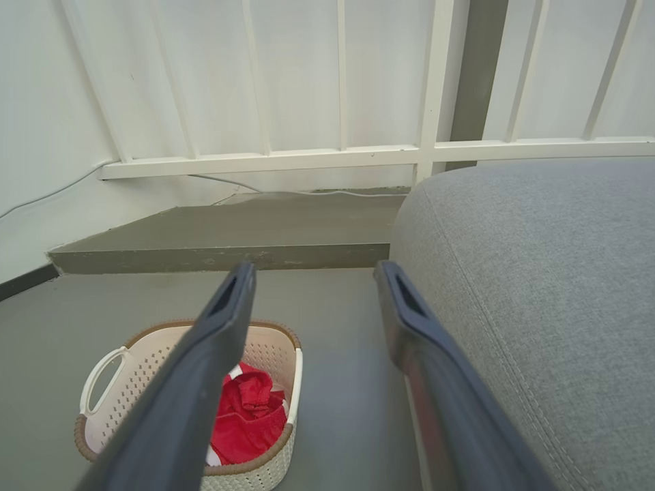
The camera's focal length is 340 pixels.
Between pixel (273, 48) and pixel (162, 35), the lens is nearest to pixel (162, 35).
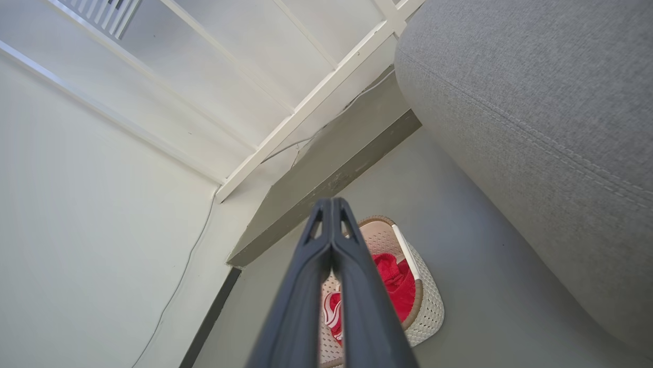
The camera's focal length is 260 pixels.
Between pixel (498, 152) and pixel (213, 67), the lens is nearest to pixel (498, 152).
